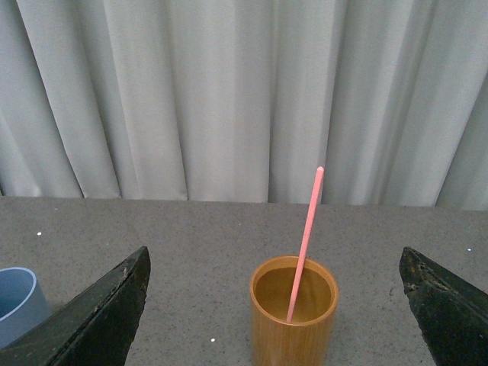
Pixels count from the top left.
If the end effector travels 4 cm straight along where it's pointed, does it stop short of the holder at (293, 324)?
yes
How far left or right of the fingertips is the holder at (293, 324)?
To line the gripper up with the holder at (293, 324), it needs to move 3.4 cm right.
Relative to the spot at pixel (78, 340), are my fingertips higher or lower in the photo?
The fingertips are higher in the photo.
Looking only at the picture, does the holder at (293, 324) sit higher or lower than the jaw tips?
In the picture, the holder at (293, 324) appears lower than the jaw tips.
